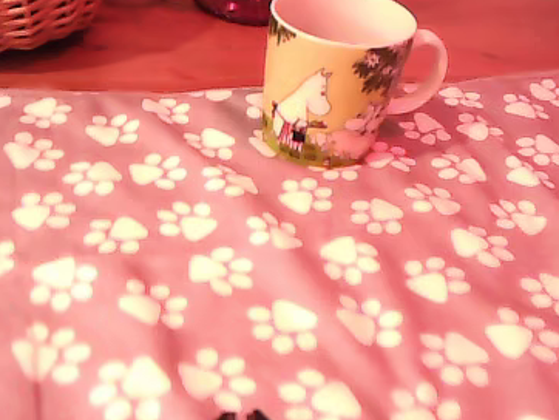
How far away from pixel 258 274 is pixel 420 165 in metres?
0.150

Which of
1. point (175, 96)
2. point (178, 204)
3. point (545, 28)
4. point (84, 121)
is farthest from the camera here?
point (545, 28)

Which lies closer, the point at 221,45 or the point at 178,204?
the point at 178,204

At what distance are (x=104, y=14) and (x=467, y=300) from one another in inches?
14.57

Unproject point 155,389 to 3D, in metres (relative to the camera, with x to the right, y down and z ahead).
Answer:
(-0.050, 0.073, 0.274)

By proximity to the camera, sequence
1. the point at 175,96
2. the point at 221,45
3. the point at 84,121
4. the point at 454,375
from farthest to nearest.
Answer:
1. the point at 221,45
2. the point at 175,96
3. the point at 84,121
4. the point at 454,375

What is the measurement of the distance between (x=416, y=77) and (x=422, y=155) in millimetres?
114

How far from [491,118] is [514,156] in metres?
0.052

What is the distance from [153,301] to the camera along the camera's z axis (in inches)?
12.33

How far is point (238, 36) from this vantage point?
561mm

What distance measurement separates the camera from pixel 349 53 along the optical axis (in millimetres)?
378

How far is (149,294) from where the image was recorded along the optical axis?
318mm

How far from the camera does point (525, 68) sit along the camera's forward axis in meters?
0.584

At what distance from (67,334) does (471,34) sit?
46.4cm

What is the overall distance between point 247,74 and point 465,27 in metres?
0.227

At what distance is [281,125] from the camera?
16.47 inches

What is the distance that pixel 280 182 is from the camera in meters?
0.406

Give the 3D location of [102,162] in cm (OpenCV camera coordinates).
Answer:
(-10.1, -2.7, 39.5)

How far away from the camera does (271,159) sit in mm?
423

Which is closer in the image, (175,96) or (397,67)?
(397,67)

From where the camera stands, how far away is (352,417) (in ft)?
0.918

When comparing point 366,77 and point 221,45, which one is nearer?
point 366,77

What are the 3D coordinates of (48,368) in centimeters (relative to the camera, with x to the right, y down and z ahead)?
(-9.5, 6.5, 27.5)
